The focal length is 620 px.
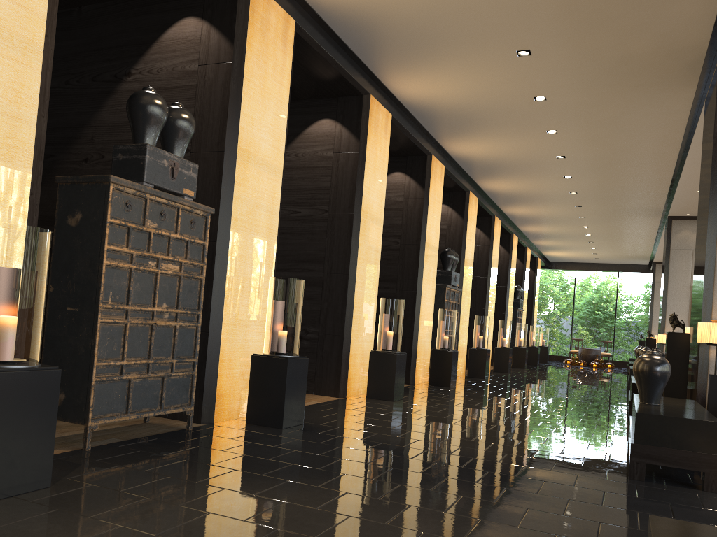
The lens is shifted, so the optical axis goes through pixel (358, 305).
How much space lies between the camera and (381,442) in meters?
5.43

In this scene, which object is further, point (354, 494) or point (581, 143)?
point (581, 143)

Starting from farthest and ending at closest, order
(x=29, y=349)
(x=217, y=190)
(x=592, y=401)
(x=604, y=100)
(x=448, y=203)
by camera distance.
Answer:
(x=448, y=203)
(x=592, y=401)
(x=604, y=100)
(x=217, y=190)
(x=29, y=349)

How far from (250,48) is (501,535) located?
4.84 m

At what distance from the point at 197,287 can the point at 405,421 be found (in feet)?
9.06

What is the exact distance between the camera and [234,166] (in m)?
5.76

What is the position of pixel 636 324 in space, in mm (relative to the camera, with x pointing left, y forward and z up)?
(-14850, 33156, -1013)

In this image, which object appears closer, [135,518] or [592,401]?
[135,518]

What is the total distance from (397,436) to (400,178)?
6.59 m

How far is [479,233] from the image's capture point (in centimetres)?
1661

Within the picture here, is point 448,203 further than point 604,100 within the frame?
Yes

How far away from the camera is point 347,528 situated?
3103mm

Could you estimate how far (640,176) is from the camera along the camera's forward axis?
40.6ft

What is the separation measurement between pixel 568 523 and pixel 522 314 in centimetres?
1857

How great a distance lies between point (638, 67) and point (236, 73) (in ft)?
16.1

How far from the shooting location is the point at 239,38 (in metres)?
5.76

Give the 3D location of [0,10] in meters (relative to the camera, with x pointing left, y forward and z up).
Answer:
(2.07, 3.58, 1.71)

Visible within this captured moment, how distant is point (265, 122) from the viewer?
6.17 m

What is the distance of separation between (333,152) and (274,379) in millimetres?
4006

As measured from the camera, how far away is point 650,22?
21.2 ft

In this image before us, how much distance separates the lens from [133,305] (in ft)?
15.1

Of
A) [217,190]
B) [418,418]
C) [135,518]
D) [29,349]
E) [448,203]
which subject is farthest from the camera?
[448,203]

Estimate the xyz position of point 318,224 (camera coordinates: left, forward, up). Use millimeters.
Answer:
(558, 8598, 1116)
